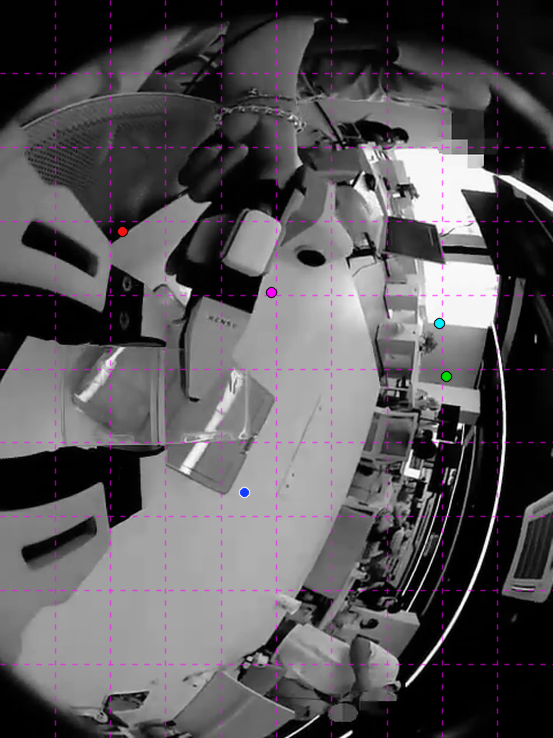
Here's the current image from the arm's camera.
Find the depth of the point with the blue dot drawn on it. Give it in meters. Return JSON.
{"answer_m": 0.46}

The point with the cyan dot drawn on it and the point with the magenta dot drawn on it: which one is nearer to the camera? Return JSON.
{"answer": "point with the magenta dot drawn on it"}

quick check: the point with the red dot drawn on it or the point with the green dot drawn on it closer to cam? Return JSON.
{"answer": "point with the red dot drawn on it"}

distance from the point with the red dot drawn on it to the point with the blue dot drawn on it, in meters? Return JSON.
{"answer_m": 0.49}

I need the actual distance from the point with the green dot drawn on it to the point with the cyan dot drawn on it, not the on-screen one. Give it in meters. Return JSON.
{"answer_m": 1.49}

